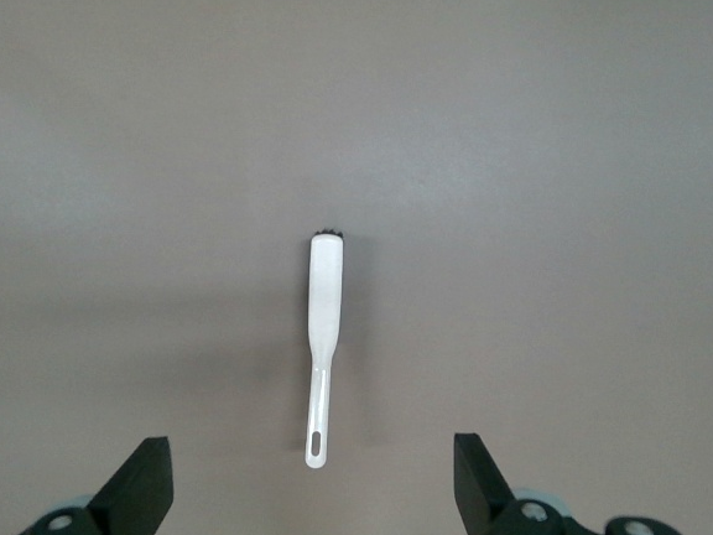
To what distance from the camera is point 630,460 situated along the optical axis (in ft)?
2.118

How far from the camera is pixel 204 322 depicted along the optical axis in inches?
24.73

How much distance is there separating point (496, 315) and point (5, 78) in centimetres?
70.4

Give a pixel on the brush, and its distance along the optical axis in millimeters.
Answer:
[322, 341], 574 millimeters

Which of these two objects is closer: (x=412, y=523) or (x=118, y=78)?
(x=118, y=78)

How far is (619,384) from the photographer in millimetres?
636

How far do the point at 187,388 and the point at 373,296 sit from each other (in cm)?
27.8

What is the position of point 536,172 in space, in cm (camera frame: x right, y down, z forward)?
(22.8, -12.0, 61.2)

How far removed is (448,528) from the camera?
65.5 centimetres

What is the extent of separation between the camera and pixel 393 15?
59.4 cm

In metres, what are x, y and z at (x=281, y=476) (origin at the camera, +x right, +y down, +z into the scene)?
(-0.102, 0.284, 0.647)

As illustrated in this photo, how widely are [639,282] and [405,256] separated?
30.5cm

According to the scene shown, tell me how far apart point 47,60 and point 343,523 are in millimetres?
725

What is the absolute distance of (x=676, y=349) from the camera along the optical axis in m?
0.633

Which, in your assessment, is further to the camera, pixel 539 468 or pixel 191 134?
pixel 539 468

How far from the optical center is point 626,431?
0.642m

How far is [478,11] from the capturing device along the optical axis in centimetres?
59.4

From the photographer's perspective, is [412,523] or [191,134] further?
[412,523]
